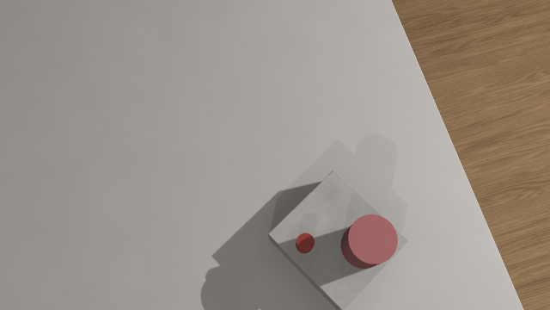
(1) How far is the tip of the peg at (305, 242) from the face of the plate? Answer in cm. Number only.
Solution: 2.4
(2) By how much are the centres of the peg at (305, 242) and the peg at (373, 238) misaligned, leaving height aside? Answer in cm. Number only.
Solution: 6.6
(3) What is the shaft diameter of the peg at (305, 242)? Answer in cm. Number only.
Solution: 2.0
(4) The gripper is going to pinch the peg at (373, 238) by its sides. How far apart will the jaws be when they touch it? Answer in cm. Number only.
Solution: 5.0
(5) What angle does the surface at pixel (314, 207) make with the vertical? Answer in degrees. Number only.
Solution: 90
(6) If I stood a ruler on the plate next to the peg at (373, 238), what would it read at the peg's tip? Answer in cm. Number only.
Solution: 6.0
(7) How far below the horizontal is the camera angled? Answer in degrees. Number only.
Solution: 73
